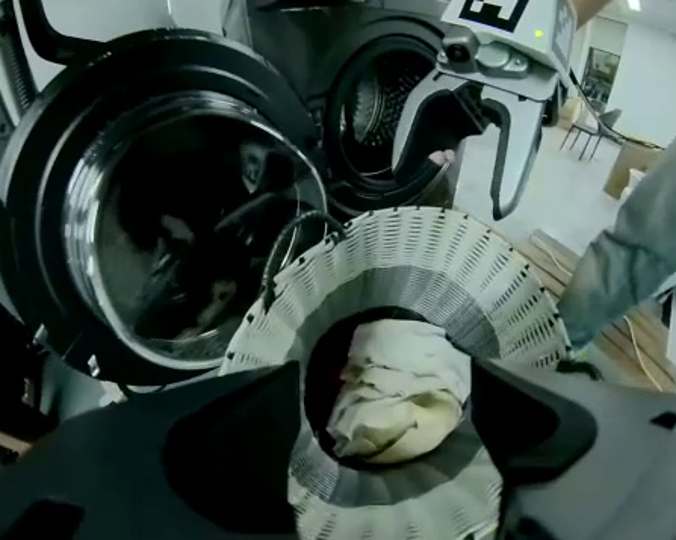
**Find a laundry basket and give the pixel.**
(x=415, y=259)

